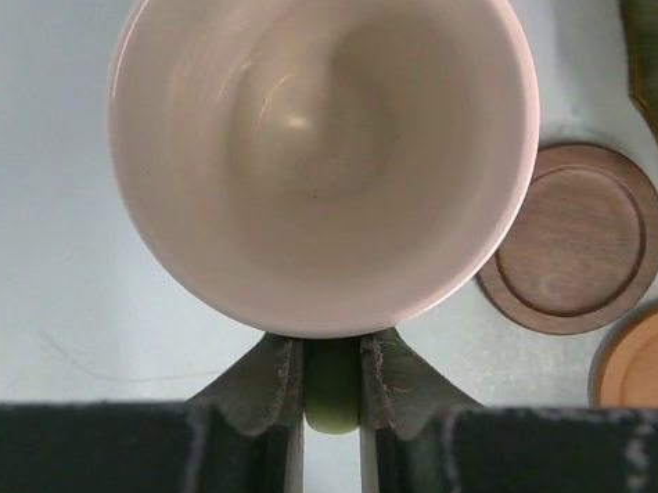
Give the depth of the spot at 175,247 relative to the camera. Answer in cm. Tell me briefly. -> I'd estimate 11.0 centimetres.
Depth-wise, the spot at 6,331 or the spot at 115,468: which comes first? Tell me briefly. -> Looks like the spot at 115,468.
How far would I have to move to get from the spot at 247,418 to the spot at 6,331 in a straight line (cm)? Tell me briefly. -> My estimate is 24.9 centimetres.
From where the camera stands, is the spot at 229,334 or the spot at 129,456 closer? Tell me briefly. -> Closer: the spot at 129,456
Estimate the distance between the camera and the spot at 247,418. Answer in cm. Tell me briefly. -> Looks like 7.0 centimetres.
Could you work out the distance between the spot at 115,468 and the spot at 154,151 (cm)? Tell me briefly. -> Best guess: 9.0 centimetres.
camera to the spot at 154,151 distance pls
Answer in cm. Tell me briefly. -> It's roughly 11.3 centimetres from the lens.
